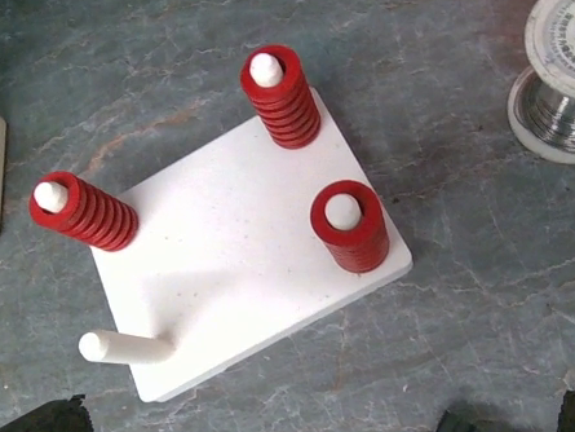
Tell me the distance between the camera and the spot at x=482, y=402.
Around 22.7 cm.

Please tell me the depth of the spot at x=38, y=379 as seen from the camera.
Around 29.2 cm.

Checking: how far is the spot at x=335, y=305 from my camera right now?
Around 25.1 cm.

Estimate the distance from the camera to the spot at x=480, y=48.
Around 28.4 cm.

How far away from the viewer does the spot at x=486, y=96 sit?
Around 27.4 cm.

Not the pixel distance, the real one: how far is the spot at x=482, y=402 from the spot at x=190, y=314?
Around 15.2 cm.

